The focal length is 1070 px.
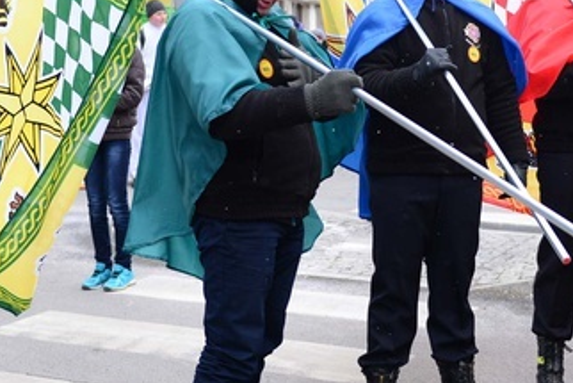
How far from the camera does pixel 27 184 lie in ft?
12.5

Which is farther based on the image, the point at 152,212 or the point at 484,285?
the point at 484,285

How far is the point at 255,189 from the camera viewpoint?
11.8ft

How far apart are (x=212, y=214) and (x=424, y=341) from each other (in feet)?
8.85

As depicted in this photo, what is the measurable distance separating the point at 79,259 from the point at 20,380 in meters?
3.22

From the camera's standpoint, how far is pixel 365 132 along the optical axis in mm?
4601

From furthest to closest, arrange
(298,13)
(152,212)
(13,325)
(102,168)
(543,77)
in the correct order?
(298,13) → (102,168) → (13,325) → (543,77) → (152,212)

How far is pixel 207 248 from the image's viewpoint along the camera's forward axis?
12.0 feet

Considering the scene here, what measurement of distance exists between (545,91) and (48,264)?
4.48 metres

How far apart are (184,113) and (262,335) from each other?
802mm

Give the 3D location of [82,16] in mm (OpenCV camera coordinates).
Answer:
(-747, -639, 3885)

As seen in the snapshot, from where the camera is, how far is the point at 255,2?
3.66 metres

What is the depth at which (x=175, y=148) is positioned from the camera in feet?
12.2

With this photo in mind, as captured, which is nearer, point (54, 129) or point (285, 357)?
point (54, 129)

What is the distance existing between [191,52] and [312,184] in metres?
0.66

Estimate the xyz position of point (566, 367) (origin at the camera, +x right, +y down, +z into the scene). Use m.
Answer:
(1.42, 0.89, 5.47)

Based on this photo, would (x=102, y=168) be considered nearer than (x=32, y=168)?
No

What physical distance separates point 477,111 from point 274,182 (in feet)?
4.26

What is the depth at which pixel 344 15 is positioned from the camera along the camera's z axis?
5419mm

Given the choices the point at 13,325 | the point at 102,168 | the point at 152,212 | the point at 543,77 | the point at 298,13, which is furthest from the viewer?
the point at 298,13

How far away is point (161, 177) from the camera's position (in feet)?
12.3

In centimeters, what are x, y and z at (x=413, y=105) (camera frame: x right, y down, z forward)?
(53, -35, 440)

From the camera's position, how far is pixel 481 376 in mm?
5340
